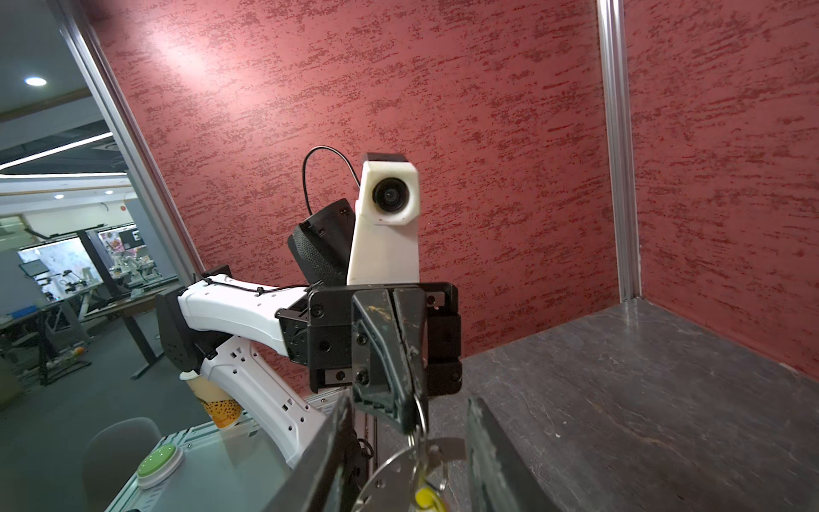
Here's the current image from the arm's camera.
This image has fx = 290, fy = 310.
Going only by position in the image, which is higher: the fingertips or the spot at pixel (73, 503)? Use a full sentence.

In the image, the fingertips appear higher than the spot at pixel (73, 503).

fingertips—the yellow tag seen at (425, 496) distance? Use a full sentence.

The yellow tag seen at (425, 496) lies roughly 1.6 in from the fingertips.

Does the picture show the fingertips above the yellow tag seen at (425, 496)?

Yes.

